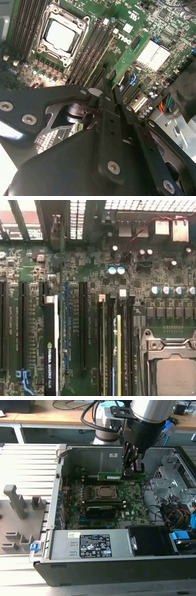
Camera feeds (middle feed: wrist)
Which object, the CPU socket at (176,377) or the black card at (50,349), has more distance to the camera?
CPU socket
At what distance from the camera does the surface at (8,304) appear in millimetres? No need to be exact.
316
I'd like to know which is nearer the camera: the surface at (61,209) or the surface at (194,394).
surface at (61,209)
